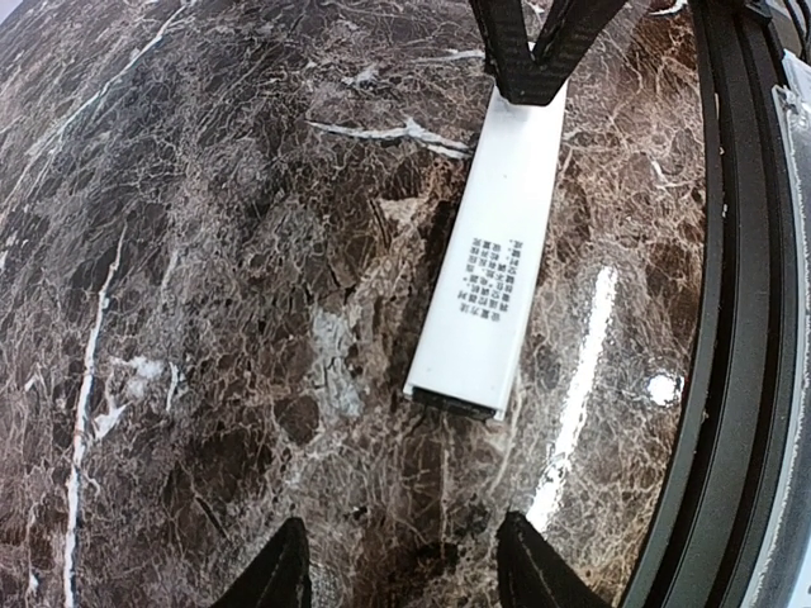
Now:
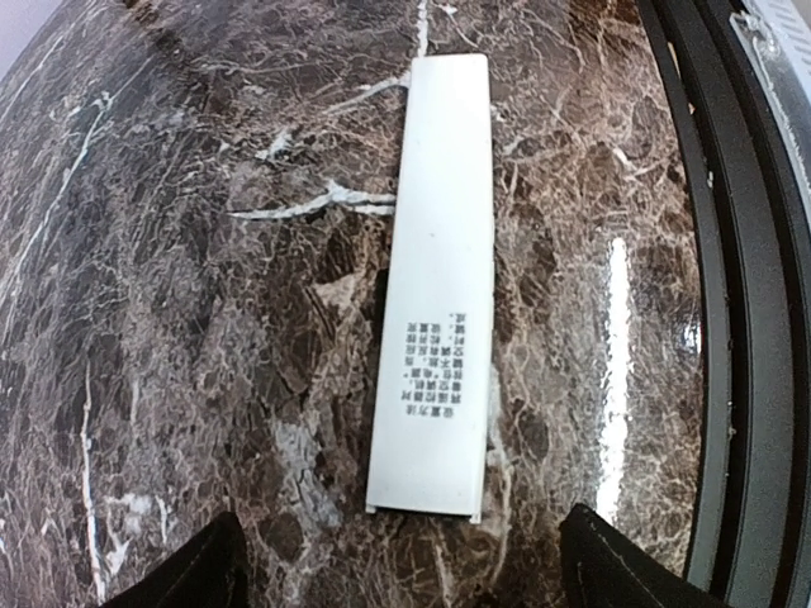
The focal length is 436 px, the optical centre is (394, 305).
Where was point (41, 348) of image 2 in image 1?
[72, 206]
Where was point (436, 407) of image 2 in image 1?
[486, 310]
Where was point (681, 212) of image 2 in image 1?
[696, 225]
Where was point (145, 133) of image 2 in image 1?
[229, 35]
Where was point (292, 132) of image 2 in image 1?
[379, 69]
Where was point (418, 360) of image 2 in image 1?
[478, 269]
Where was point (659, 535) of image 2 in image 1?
[635, 483]
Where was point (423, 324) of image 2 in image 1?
[487, 242]
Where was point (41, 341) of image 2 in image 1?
[74, 199]
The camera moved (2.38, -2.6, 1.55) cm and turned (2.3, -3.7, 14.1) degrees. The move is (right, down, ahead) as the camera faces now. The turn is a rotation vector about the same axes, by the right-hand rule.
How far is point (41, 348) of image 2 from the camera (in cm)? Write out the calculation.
In image 1: (72, 206)
Lens distortion: too large to triangulate
Depth ≈ 17.5 cm
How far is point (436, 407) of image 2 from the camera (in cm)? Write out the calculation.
In image 1: (486, 310)
Lens distortion: small
Corrected for the turn = (486, 310) rotated by (-2.3, 3.7, -14.1) degrees = (516, 301)
Shift in y = 301 - 407 = -106 px
Pixels from centre = 301 - 305 = -4 px
Depth = (focal length * move down - pixels from centre * move ahead) / shift = (436 * (-2.6) - (-4) * 1.55) / (-106) = (-1133.6 - (-6.2)) / (-106) = -1127.4 / (-106) = 10.6 cm
